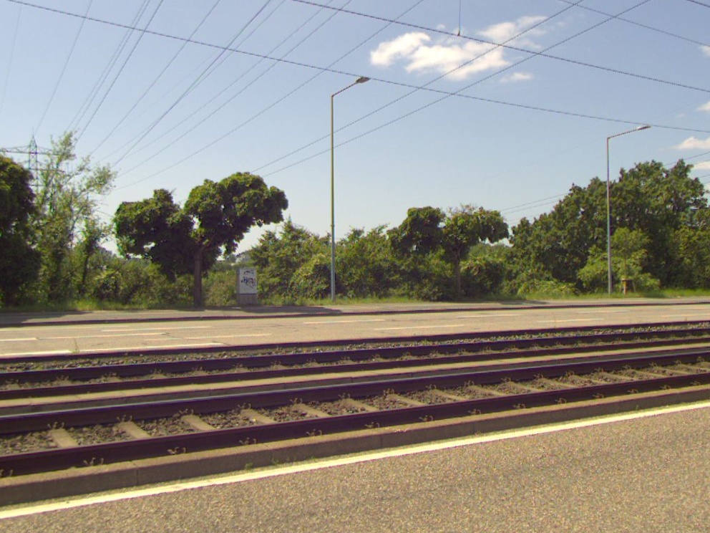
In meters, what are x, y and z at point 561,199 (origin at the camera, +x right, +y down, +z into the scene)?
(13.10, -4.11, 46.18)

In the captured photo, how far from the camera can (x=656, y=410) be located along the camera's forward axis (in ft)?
23.2

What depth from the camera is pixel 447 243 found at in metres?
33.5

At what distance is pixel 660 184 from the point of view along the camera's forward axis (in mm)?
48288

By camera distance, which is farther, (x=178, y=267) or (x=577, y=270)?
(x=577, y=270)

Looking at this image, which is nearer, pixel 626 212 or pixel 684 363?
pixel 684 363

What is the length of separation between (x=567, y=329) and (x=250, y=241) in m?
22.9

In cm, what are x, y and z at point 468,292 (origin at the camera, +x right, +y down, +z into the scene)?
(521, 117, 3323)

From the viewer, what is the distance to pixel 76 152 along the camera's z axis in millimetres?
24537

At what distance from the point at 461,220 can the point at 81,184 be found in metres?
17.4

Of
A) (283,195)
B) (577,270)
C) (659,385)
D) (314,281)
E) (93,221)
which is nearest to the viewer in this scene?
(659,385)

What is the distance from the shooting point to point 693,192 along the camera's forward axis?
165 feet

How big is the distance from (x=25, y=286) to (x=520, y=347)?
20.1 m

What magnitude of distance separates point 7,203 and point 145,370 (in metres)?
16.2

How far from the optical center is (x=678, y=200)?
48.5m

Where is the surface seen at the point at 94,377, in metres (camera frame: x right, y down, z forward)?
(-3.17, 1.29, 8.35)

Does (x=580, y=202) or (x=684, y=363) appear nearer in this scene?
(x=684, y=363)

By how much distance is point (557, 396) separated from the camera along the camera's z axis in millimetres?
6969

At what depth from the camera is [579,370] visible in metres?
10.3

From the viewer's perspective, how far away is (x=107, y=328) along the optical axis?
52.2 ft

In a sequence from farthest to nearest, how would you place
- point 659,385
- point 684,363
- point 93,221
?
point 93,221 → point 684,363 → point 659,385

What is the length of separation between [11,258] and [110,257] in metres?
6.28

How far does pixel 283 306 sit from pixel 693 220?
110 feet
